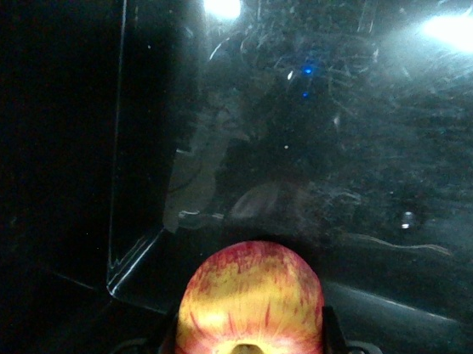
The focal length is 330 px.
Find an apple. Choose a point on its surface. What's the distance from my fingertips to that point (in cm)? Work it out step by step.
Where the fingertips would meet: pixel (252, 331), depth ≈ 16.4 cm
Apple: pixel (250, 335), depth ≈ 12.2 cm
Forward = object depth - fingertip depth = 12.2 - 16.4 = -4.2 cm
Right of the fingertips ≈ 0.2 cm
Down from the fingertips ≈ -1.5 cm
Distance = sqrt(forward^2 + right^2 + down^2) = sqrt((-4.2)^2 + 0.2^2 + (-1.5)^2) = 4.5 cm
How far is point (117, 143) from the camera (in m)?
0.16
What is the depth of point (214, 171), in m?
0.16
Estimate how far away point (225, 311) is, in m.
0.12
